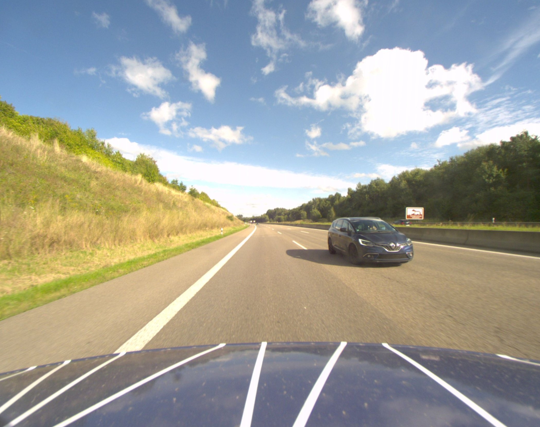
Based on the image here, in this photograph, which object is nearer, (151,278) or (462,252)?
(151,278)

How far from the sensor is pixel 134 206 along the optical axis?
2099cm

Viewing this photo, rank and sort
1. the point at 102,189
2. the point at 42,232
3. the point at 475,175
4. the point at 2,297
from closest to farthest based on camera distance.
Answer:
the point at 2,297 → the point at 42,232 → the point at 102,189 → the point at 475,175

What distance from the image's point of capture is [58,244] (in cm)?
918

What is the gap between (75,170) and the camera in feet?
67.5

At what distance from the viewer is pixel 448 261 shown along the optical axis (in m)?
8.92

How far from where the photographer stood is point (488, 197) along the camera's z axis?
4705cm

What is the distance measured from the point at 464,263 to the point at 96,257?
49.6ft

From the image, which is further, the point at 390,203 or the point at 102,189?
the point at 390,203

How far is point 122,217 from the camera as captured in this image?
17.7 meters

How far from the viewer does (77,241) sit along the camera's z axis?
406 inches

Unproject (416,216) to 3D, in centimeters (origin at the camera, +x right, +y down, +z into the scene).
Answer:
(3052, 68, 5002)

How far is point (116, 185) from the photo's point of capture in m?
24.0

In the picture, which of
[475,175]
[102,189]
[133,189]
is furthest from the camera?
[475,175]

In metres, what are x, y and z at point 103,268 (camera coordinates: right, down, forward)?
(-6.66, 2.20, 9.14)

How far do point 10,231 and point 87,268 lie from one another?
2745 millimetres

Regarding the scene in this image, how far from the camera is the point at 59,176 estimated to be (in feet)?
53.8

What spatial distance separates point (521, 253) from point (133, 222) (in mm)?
21629

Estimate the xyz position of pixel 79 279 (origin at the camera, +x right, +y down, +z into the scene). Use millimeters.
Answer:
(-6531, 2260, 7760)

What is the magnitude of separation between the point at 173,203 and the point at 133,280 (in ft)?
100

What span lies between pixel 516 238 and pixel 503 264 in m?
3.40

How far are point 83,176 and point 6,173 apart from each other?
25.8ft

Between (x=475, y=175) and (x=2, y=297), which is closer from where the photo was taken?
(x=2, y=297)
